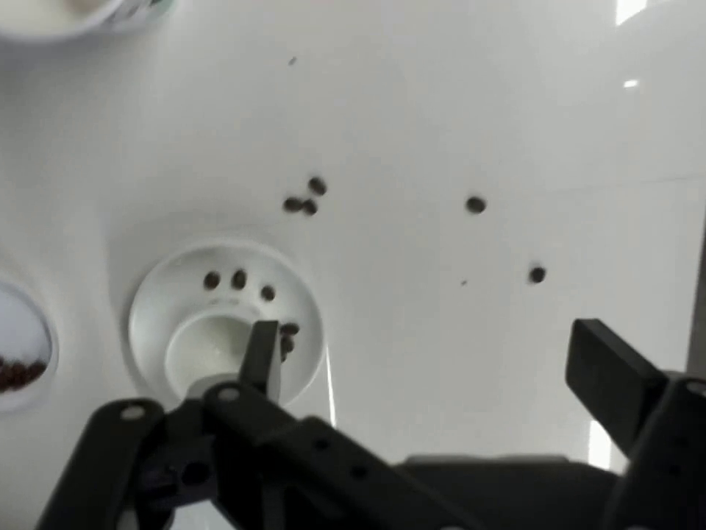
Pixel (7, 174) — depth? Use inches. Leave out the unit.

12.1

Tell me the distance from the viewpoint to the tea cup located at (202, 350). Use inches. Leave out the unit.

13.5

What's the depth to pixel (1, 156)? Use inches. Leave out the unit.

11.9

